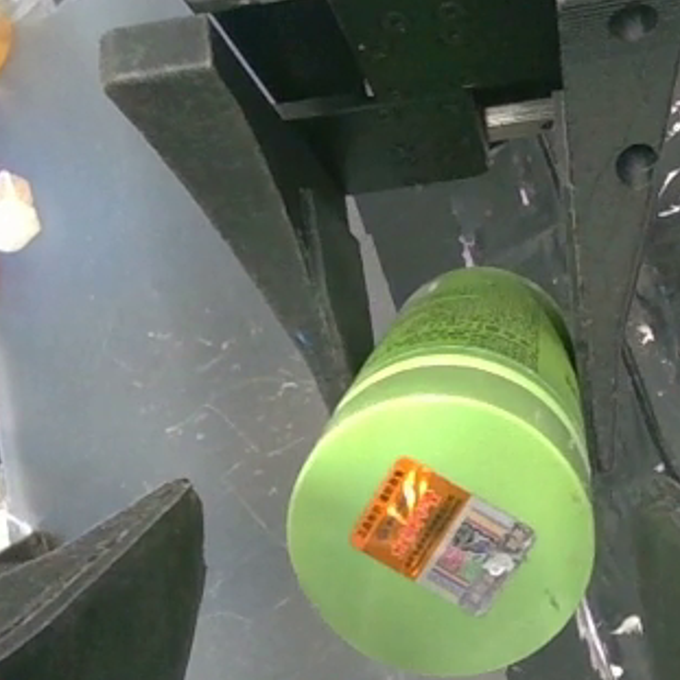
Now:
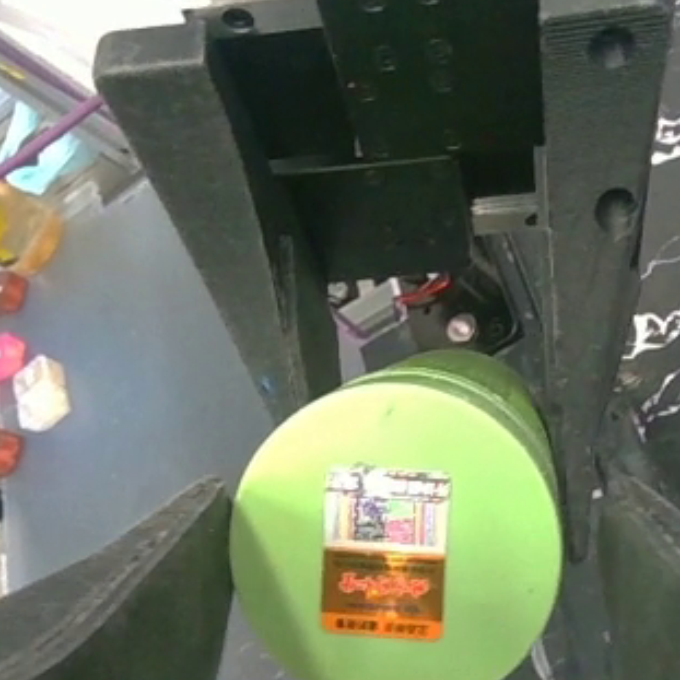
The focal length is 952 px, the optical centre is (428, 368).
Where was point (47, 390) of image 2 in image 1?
[13, 208]
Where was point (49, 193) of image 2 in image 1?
out of view
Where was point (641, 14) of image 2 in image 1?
moved
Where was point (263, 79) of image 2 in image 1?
moved
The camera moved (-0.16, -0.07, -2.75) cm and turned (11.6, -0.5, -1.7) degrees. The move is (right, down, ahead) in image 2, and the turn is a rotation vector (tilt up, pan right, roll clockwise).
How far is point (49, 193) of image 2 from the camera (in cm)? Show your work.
Same point in image 1: out of view, so can't triangulate
Depth ≈ 92.6 cm
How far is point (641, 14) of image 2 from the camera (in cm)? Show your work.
Same point in image 1: it moved, so can't triangulate
Depth ≈ 15.6 cm
